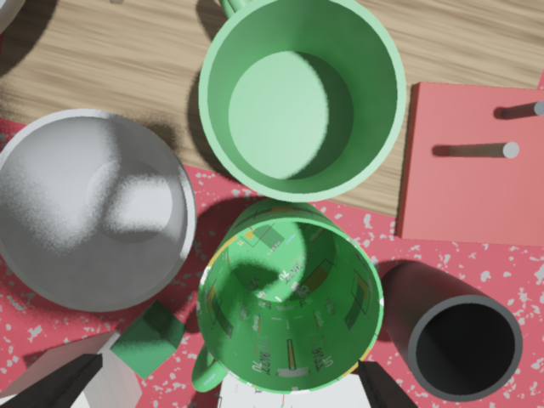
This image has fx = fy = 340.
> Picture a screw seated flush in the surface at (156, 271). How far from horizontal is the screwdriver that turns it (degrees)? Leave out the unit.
20
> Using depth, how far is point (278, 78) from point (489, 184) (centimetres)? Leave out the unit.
16
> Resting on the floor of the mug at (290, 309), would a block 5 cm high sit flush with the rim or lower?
Yes
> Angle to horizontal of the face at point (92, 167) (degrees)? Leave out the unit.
50
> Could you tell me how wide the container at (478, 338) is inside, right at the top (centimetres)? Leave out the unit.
6
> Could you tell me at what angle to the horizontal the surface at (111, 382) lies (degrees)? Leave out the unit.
90
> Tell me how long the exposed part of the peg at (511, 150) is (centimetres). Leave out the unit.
6
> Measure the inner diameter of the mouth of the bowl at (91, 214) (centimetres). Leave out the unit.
11
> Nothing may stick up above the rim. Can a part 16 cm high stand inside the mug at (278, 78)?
No
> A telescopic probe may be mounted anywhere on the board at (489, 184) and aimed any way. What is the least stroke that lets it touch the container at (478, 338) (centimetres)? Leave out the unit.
2
